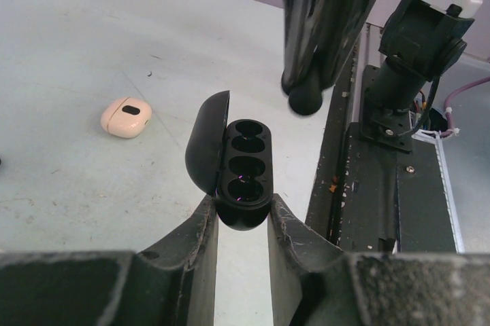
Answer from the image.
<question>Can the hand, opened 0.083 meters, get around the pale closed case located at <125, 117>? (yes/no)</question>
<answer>yes</answer>
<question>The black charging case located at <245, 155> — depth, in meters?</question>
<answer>Close to 0.131 meters.</answer>
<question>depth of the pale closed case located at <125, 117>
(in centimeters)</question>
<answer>Approximately 31.0 centimeters.</answer>
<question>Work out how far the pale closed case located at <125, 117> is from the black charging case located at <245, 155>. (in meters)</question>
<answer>Around 0.227 meters, point to point.</answer>
